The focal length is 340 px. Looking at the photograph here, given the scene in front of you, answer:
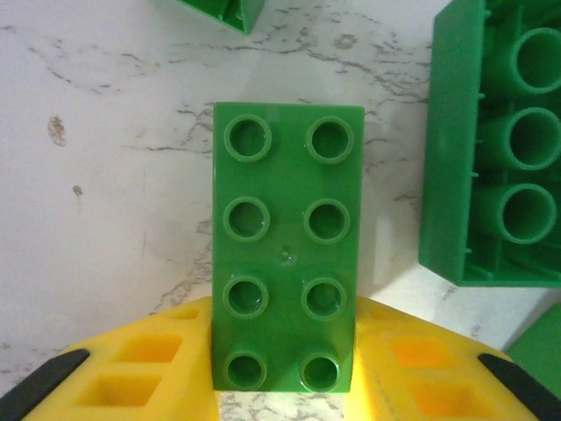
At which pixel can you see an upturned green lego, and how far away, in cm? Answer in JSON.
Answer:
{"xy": [499, 149], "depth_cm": 7.2}

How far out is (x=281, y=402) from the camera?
98 mm

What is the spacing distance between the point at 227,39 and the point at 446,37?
0.174ft

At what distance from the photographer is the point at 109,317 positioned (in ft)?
0.306

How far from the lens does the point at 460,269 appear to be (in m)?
0.072

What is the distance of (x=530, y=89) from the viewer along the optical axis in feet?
0.231

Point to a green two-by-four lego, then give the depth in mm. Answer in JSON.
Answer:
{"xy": [286, 229], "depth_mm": 72}

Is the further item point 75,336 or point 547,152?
point 75,336

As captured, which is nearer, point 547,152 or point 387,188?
point 547,152

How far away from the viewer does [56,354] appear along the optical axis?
0.307ft

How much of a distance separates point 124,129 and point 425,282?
0.092 metres

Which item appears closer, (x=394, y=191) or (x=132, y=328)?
(x=132, y=328)

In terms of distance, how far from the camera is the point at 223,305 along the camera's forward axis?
75mm

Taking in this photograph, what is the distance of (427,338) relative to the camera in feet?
0.231

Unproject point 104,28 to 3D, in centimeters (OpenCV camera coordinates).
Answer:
(-4.4, -4.6, 8.6)

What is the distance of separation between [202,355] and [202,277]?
2.7cm

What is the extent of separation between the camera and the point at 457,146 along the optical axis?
0.239ft

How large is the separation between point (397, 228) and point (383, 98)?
35 millimetres

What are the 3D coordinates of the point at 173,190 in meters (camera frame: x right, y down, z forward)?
(-0.028, -0.005, 0.091)
